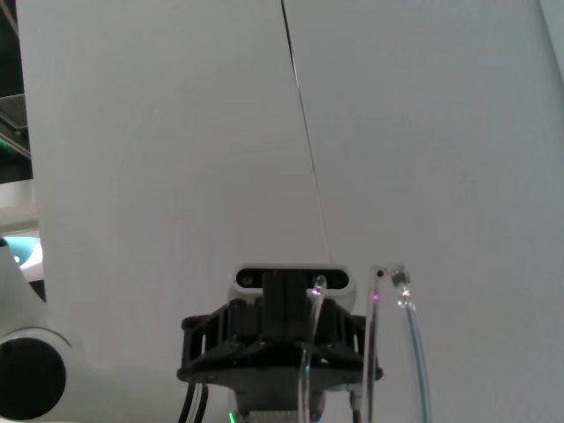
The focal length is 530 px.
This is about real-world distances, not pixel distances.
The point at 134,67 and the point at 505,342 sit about 0.643 m from each other.
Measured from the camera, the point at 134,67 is 0.783 m away.
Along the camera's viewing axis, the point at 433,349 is 0.714 m out.
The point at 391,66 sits 0.770 m from the camera.
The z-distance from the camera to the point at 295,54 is 0.778 m.
